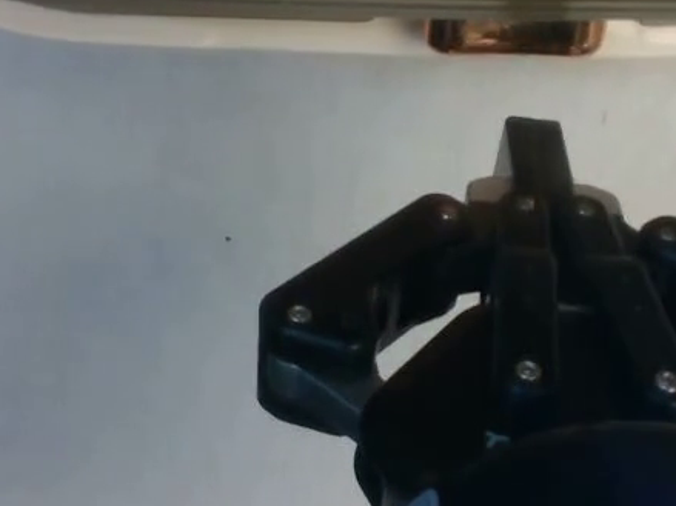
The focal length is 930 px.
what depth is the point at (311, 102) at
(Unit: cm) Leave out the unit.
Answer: 40.3
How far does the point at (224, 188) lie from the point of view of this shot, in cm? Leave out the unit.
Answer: 42.2
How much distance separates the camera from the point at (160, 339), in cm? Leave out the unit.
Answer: 45.6
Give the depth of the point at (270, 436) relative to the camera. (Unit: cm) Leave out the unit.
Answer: 48.1
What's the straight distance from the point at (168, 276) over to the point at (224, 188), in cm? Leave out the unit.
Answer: 5.2
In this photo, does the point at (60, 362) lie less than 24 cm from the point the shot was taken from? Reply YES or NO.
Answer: NO.
